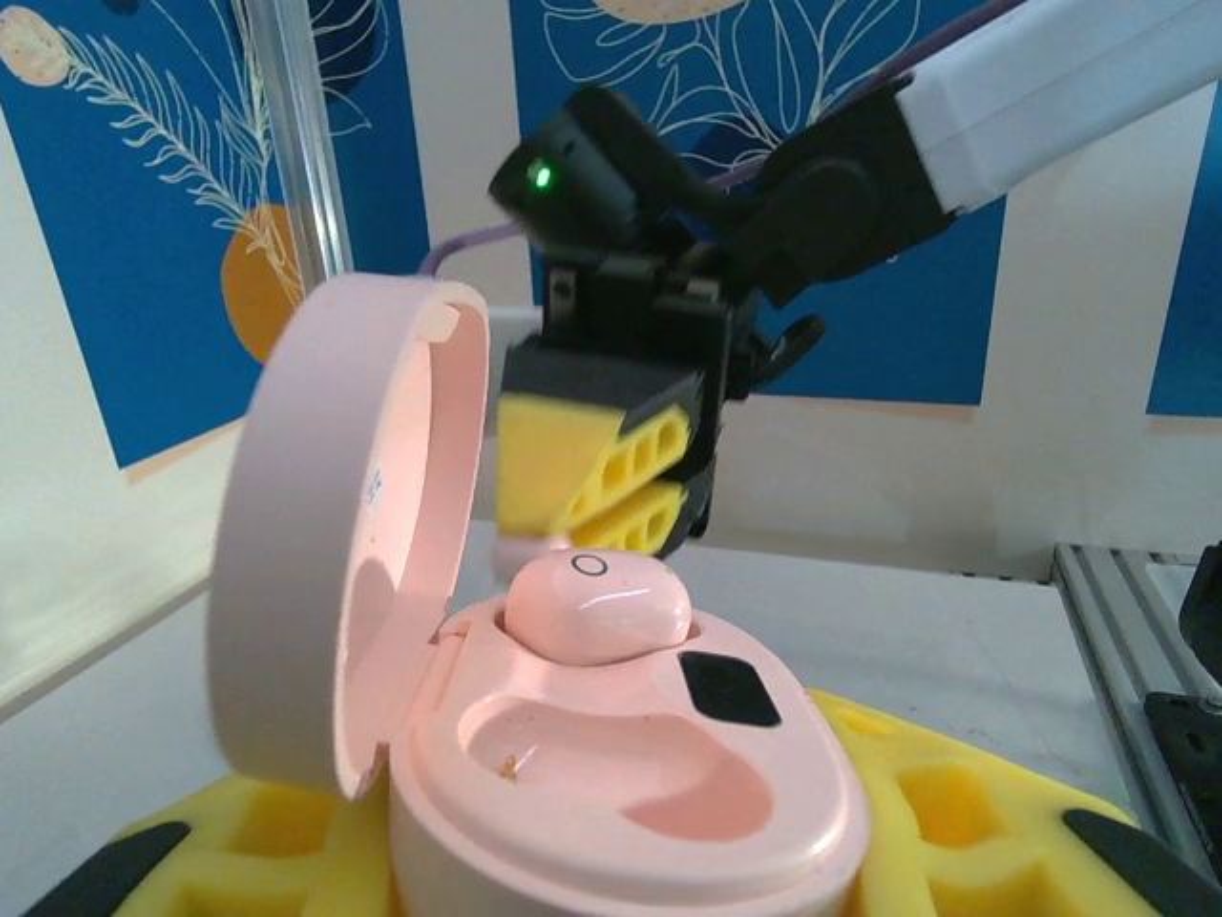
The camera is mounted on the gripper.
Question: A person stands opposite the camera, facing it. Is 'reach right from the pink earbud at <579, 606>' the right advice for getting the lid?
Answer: yes

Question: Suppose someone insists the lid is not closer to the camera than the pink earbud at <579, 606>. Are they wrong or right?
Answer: wrong

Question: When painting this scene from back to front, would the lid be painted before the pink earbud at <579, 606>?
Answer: no

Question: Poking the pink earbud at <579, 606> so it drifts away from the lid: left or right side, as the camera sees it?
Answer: left

